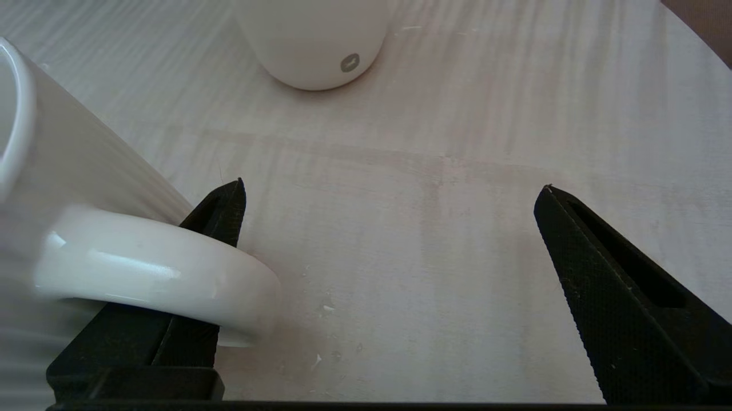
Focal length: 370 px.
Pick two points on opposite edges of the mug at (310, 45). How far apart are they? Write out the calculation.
Actual span: about 6.3 cm
Edge pixels: (250, 45), (381, 45)
Span in pixels = 381 - 250 = 131 px
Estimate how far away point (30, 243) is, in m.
0.07
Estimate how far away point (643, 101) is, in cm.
17.1
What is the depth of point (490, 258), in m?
0.14
